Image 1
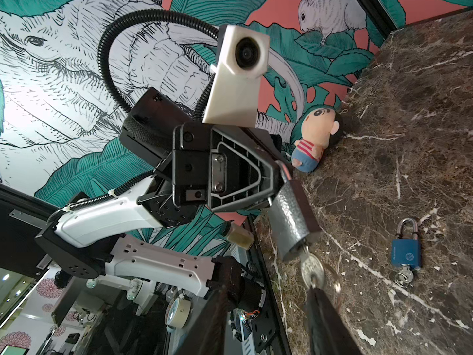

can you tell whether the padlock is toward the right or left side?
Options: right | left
right
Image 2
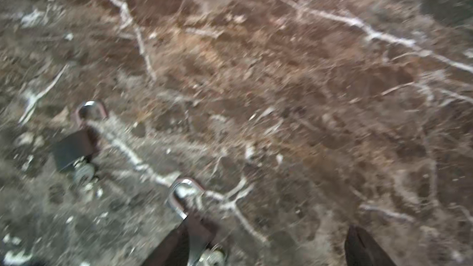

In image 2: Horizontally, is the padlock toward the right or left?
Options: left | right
left
